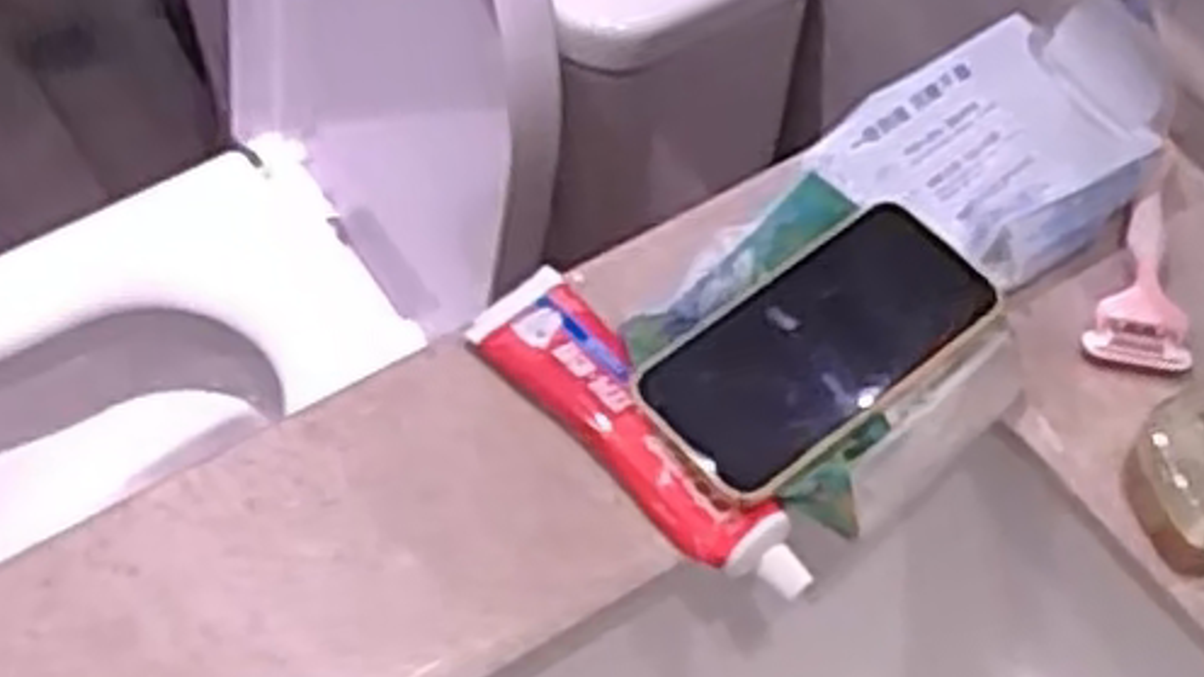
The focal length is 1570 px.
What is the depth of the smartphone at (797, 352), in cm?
62.7
